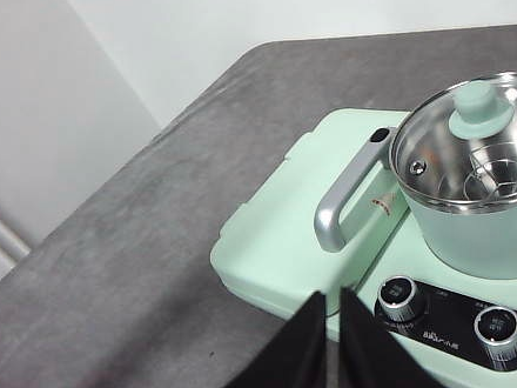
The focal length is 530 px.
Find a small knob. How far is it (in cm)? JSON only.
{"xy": [400, 299], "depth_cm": 42.6}
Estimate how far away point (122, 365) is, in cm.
59.8
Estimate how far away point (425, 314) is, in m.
0.43
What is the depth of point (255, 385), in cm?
8.1
